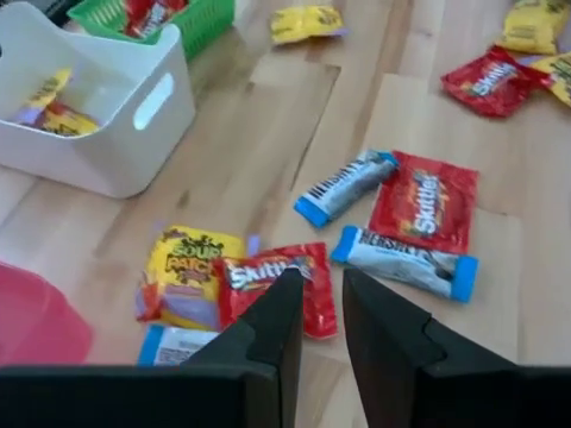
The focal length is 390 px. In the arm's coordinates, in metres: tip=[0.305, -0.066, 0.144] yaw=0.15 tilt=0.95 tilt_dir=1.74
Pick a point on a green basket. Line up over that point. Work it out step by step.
Green basket: at (204, 19)
Going straight down, the gripper lands at: (312, 389)
Gap right in the image ~ -0.101 m
Gap up in the image ~ 0.358 m
Image right, in the arm's axes = (cos(yaw), sin(yaw)) = (cos(0.15), sin(0.15)) = (0.989, 0.149)
Image up, in the arm's axes = (-sin(yaw), cos(yaw)) = (-0.149, 0.989)
Move = gap right * image right + gap up * image up = -0.101 * (0.989, 0.149) + 0.358 * (-0.149, 0.989) = (-0.153, 0.339) m
Goal = tip + move = (0.305, -0.066) + (-0.153, 0.339) = (0.152, 0.273) m
Distance to move = sqrt((-0.153)**2 + 0.339**2) = 0.372 m
Lined up already (within 0.02 m)? 0.372 >= 0.02, so no
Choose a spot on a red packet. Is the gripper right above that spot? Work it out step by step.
Red packet: at (425, 200)
Going straight down, the gripper lands at: (312, 389)
Gap right in the image ~ 0.091 m
Gap up in the image ~ 0.130 m
Image right, in the arm's axes = (cos(yaw), sin(yaw)) = (cos(0.15), sin(0.15)) = (0.989, 0.149)
Image up, in the arm's axes = (-sin(yaw), cos(yaw)) = (-0.149, 0.989)
Move = gap right * image right + gap up * image up = 0.091 * (0.989, 0.149) + 0.130 * (-0.149, 0.989) = (0.071, 0.142) m
Goal = tip + move = (0.305, -0.066) + (0.071, 0.142) = (0.376, 0.076) m
Distance to move = sqrt(0.071**2 + 0.142**2) = 0.159 m
Lined up (within 0.02 m)? 0.159 >= 0.02, so no
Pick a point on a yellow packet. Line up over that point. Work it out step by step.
Yellow packet: at (539, 17)
Going straight down, the gripper lands at: (312, 389)
Gap right in the image ~ 0.242 m
Gap up in the image ~ 0.338 m
Image right, in the arm's axes = (cos(yaw), sin(yaw)) = (cos(0.15), sin(0.15)) = (0.989, 0.149)
Image up, in the arm's axes = (-sin(yaw), cos(yaw)) = (-0.149, 0.989)
Move = gap right * image right + gap up * image up = 0.242 * (0.989, 0.149) + 0.338 * (-0.149, 0.989) = (0.189, 0.370) m
Goal = tip + move = (0.305, -0.066) + (0.189, 0.370) = (0.494, 0.304) m
Distance to move = sqrt(0.189**2 + 0.370**2) = 0.415 m
Lined up already (within 0.02 m)? 0.415 >= 0.02, so no
